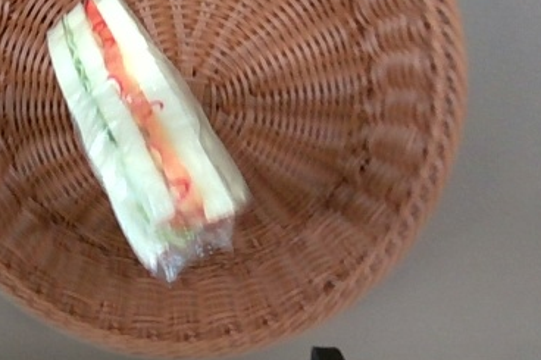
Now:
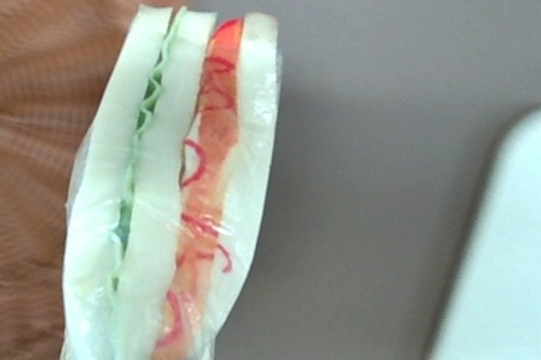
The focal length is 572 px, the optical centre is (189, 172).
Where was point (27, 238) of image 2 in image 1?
[277, 206]
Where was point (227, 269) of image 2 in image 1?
moved
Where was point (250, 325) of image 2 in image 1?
[477, 248]
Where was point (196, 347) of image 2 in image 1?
moved
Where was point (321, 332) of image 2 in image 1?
out of view
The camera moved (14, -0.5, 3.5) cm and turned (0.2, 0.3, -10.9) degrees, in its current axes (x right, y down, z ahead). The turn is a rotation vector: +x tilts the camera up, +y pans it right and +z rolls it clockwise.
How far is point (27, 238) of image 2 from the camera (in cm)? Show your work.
In image 1: (277, 206)
Lens distortion: small
With the camera's turn undone = (277, 206) rotated by (-0.2, -0.3, 10.9) degrees = (266, 224)
Parallax in x = 266 - 27 = 239 px
Pixels from centre = 266 - 189 = 77 px
Depth = (focal length * move right - pixels from centre * move ahead) / parallax = (572 * 14 - 77 * 3.5) / 239 = (8008 - 269.5) / 239 = 7738.5 / 239 = 32.4 cm
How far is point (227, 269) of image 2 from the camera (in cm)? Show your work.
In image 1: it moved, so can't triangulate
Depth: about 13.6 cm
